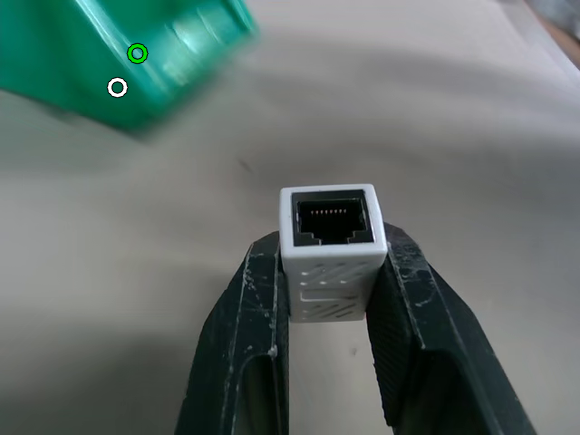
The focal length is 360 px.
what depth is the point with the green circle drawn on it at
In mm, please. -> 154
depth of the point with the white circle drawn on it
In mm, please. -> 155
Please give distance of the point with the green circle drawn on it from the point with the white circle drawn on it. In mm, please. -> 17
